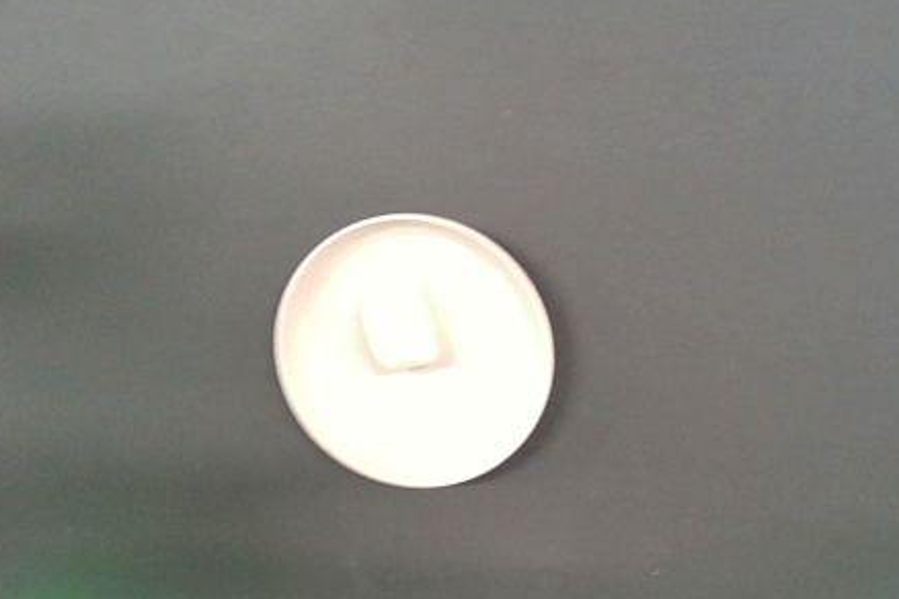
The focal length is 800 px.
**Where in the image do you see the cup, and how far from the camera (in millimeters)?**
Not in view

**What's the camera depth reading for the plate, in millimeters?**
570 millimetres

